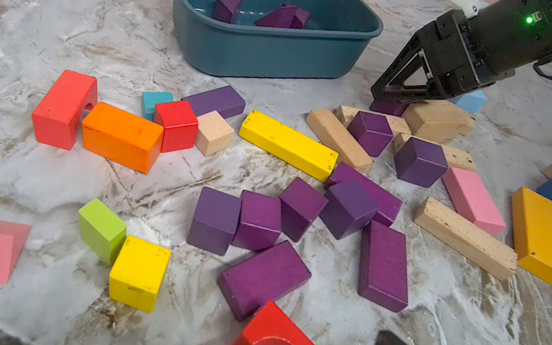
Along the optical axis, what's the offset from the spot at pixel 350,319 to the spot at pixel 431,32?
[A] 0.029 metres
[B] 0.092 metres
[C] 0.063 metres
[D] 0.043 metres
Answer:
B
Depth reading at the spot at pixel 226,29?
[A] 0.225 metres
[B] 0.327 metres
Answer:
B
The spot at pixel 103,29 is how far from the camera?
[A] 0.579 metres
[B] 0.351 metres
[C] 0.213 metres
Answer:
B
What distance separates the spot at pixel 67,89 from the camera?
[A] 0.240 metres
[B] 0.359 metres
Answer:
A
